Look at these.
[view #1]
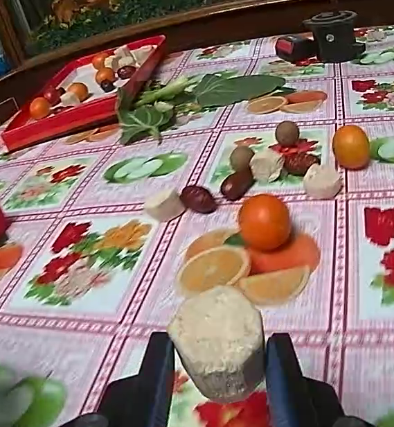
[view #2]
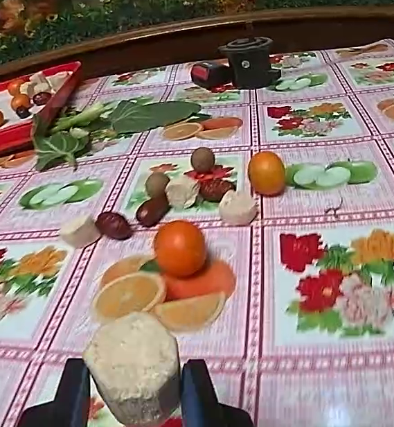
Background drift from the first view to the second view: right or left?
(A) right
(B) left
B
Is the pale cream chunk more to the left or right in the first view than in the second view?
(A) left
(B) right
B
